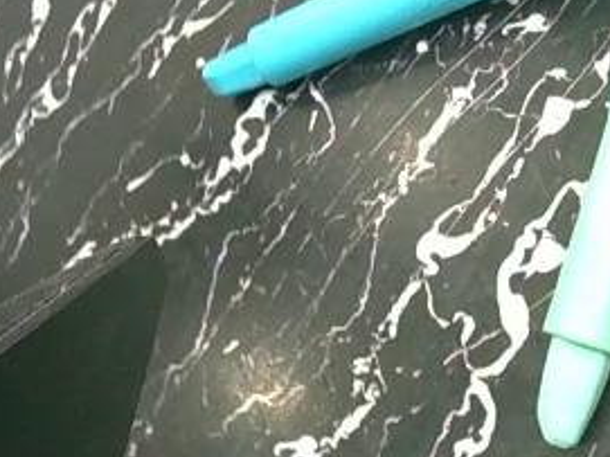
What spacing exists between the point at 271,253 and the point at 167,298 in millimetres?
61

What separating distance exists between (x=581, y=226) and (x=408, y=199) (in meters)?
0.09

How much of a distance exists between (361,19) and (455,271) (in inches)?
4.94

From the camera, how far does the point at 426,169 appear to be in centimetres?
39.3

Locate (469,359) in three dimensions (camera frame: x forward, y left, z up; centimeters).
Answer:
(35.5, -6.6, -5.2)

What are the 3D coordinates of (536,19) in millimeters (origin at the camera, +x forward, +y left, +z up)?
(386, -105, 95)

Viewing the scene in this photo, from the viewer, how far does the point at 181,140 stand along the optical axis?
0.48 metres

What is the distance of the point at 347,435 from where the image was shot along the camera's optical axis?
37.4 centimetres

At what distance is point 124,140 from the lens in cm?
50.3

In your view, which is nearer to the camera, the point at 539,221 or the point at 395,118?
the point at 539,221

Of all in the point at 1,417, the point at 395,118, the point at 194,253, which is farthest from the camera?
the point at 194,253

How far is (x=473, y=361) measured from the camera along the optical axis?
0.35 metres

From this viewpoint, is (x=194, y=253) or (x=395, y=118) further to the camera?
(x=194, y=253)

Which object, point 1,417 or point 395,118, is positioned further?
point 395,118

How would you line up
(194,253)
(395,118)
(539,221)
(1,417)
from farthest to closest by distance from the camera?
(194,253), (395,118), (539,221), (1,417)

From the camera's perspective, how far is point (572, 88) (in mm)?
366

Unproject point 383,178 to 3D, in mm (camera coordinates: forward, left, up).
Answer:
(403, -37, 23)

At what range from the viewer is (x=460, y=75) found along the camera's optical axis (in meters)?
0.40

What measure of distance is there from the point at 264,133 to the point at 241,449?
0.15 meters

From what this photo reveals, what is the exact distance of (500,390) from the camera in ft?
1.13

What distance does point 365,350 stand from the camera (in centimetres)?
38.2

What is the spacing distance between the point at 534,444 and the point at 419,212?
0.11 m

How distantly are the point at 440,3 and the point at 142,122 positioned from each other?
191mm
